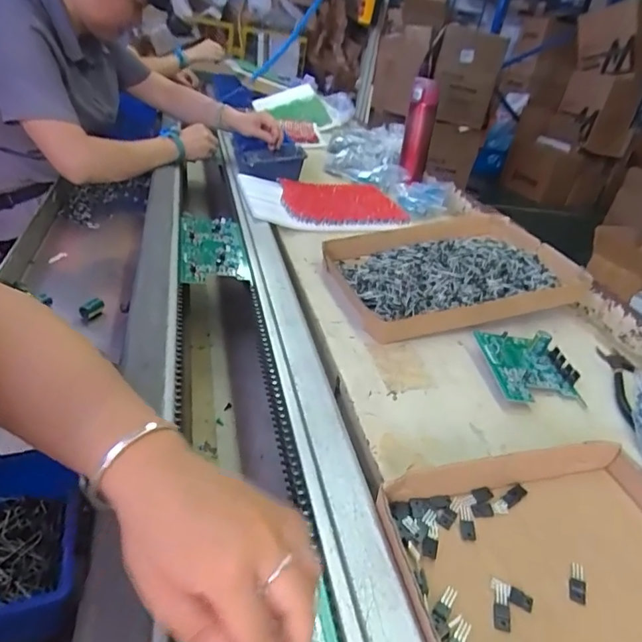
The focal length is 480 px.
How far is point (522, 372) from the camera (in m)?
0.518
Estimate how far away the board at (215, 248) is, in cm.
72.2
